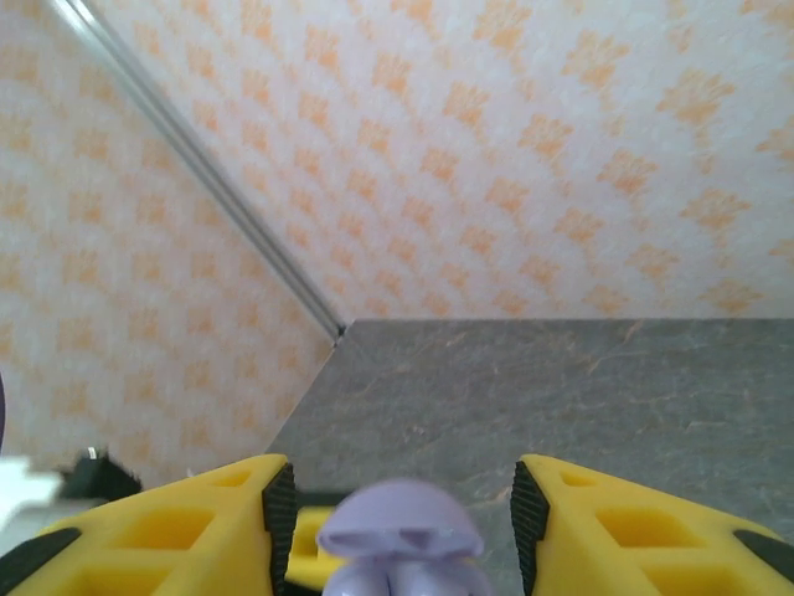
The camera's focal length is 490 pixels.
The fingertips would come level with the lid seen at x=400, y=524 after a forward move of 20 millimetres.
